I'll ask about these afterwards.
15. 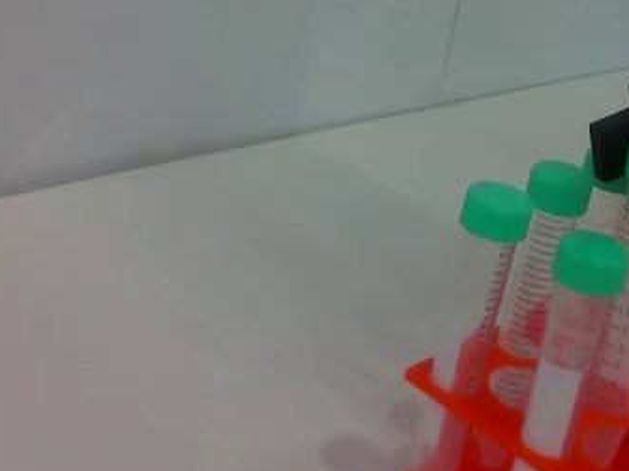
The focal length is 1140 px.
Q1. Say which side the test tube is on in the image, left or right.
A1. Right

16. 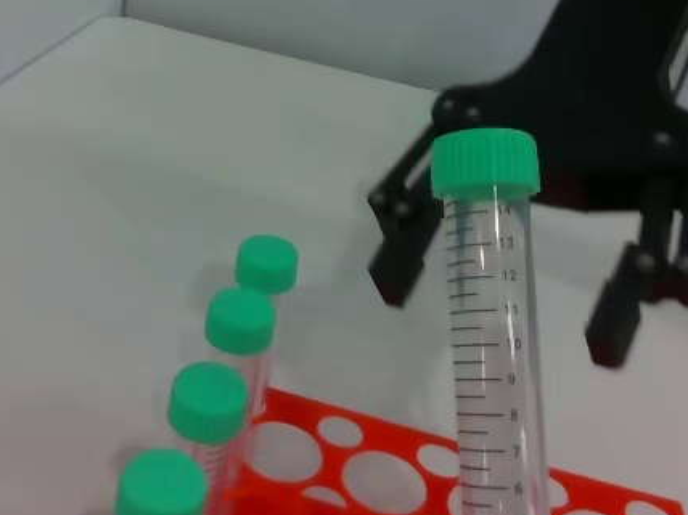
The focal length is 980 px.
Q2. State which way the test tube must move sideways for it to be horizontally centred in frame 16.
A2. Right

